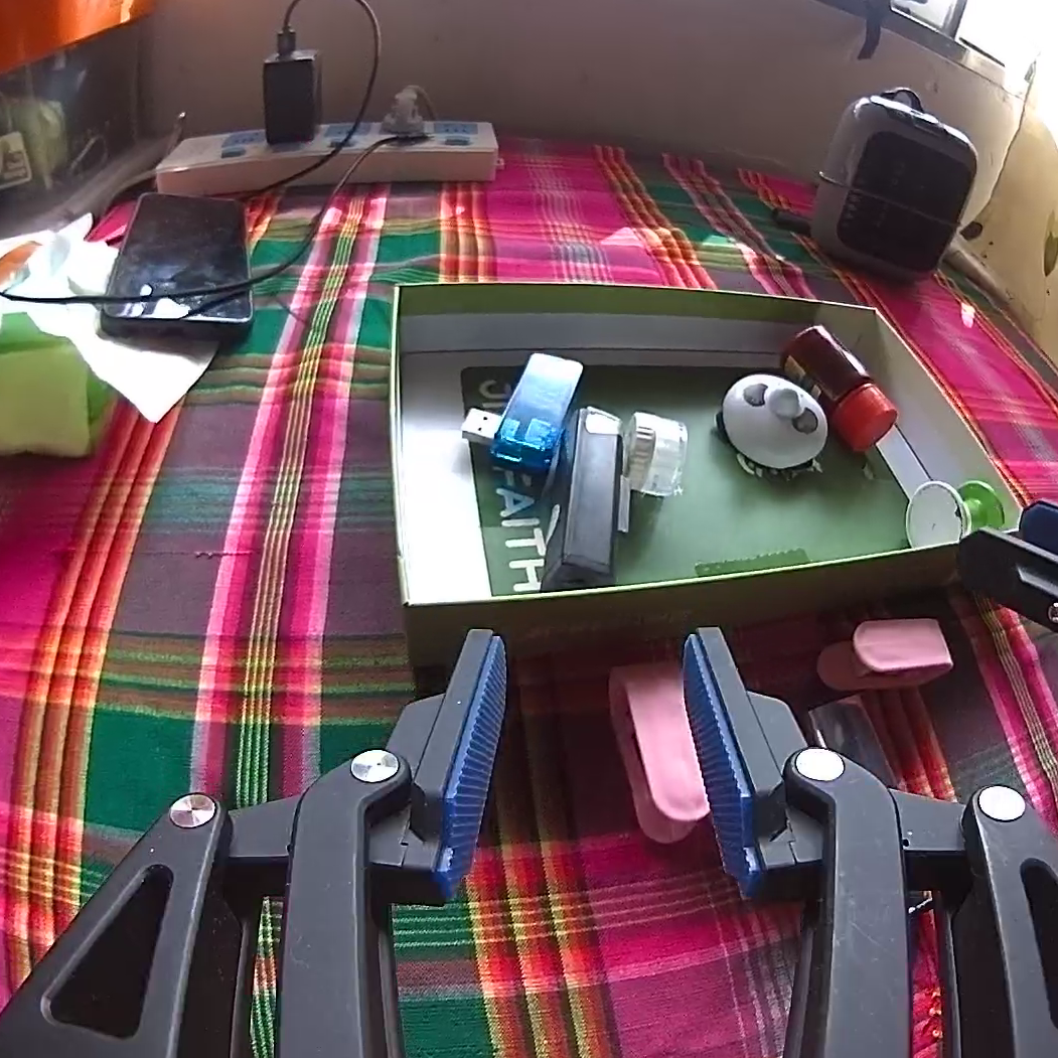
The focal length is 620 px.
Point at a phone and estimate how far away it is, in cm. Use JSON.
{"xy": [179, 267], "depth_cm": 24.4}
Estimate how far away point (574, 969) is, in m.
0.12
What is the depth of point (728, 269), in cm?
36.9
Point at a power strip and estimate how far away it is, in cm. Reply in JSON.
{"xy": [361, 164], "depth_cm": 36.5}
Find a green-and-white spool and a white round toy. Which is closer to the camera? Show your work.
Green-and-white spool: pixel (954, 508), depth ≈ 21.0 cm
White round toy: pixel (773, 418), depth ≈ 24.4 cm
Compare the depths: 21.0 < 24.4
Closer: green-and-white spool
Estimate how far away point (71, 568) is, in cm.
15.8
